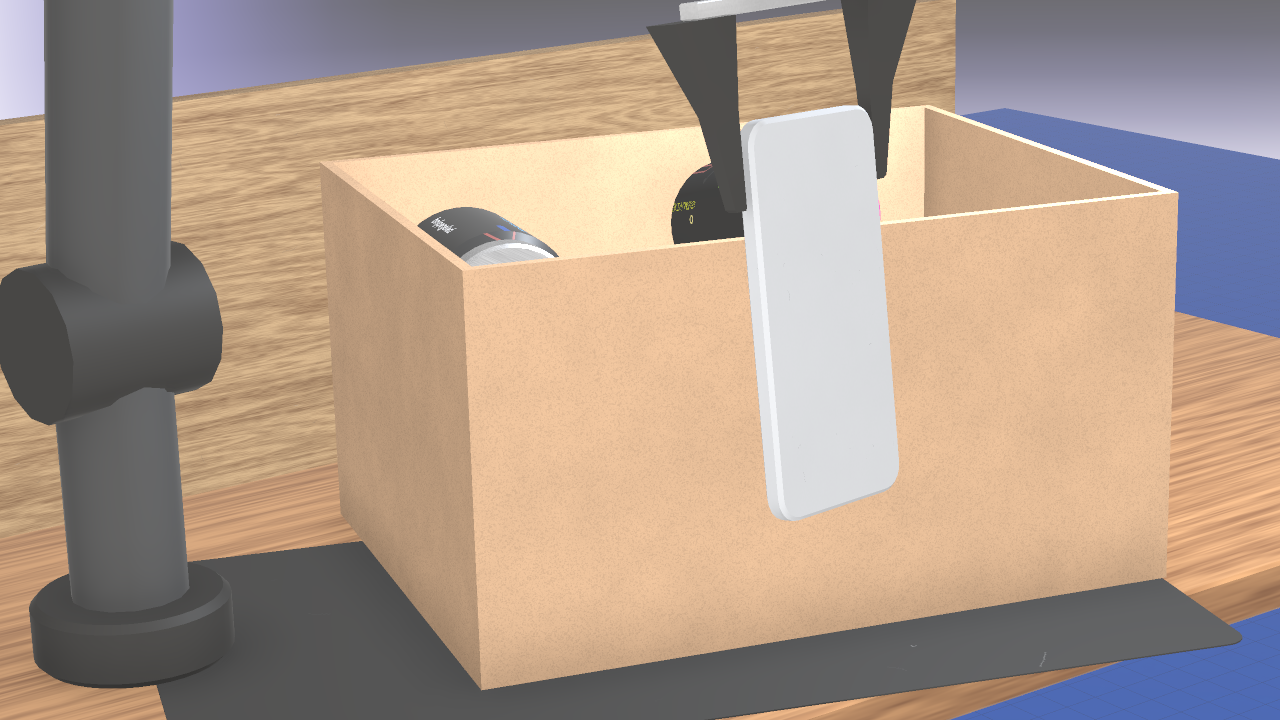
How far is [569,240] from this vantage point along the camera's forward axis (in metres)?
1.587

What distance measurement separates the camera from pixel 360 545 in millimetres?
1529

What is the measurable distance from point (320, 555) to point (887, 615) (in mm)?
346

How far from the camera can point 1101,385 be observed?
4.587 feet

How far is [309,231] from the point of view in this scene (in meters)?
1.848

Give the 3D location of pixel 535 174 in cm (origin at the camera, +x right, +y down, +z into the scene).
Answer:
(-6.4, -11.3, 156.9)

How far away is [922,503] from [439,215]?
317 mm

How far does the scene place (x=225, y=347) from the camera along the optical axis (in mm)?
1828

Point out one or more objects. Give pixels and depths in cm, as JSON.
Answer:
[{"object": "phone", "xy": [818, 310], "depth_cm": 92.3}]

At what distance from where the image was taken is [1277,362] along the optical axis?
185.8 cm

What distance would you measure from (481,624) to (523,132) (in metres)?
0.702

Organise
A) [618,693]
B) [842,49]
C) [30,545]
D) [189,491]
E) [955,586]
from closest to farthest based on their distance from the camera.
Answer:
1. [618,693]
2. [955,586]
3. [30,545]
4. [189,491]
5. [842,49]

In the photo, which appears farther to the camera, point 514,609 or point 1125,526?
point 1125,526

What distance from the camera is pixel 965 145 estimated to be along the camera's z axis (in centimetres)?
160.1

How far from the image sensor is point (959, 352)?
1.362 metres

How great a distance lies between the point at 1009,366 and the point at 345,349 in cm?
39.8

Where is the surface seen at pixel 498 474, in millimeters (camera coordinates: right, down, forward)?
(-71, 57, 1288)

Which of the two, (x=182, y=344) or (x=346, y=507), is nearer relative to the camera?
(x=182, y=344)
